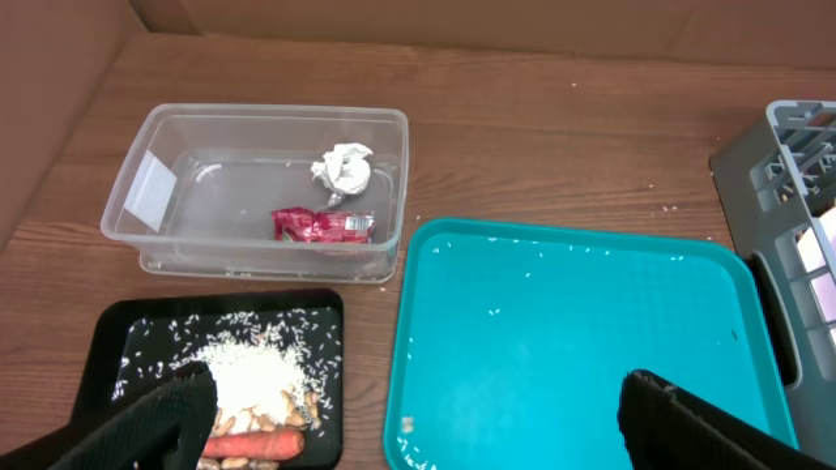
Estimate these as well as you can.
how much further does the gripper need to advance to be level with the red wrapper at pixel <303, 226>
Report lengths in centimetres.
About 38.9 centimetres
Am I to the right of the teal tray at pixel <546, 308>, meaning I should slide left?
No
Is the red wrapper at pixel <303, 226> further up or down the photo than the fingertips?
Up
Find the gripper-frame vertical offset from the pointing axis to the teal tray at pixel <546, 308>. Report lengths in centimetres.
Down: 22.2 centimetres
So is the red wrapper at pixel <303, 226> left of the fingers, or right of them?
Left
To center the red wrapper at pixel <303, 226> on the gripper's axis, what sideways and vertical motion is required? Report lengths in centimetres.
Left: 13.8 centimetres, down: 14.0 centimetres
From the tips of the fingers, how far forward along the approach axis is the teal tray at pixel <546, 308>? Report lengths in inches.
About 13.3 inches
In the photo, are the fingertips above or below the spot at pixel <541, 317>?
Below
